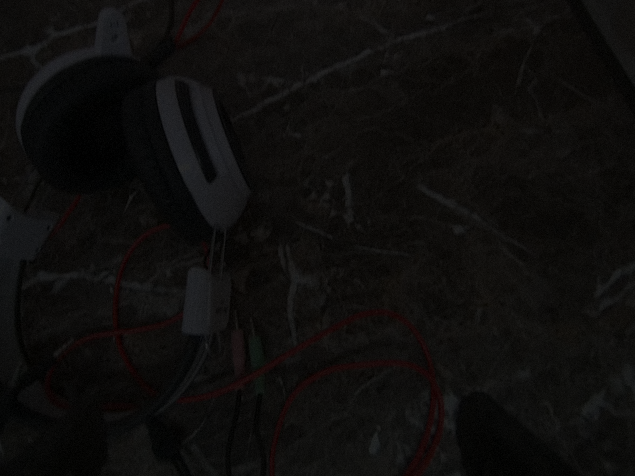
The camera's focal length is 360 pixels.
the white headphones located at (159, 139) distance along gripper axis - 0.126 metres
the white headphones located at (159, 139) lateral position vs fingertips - 0.064 metres left
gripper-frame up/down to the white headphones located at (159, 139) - 0.030 metres up
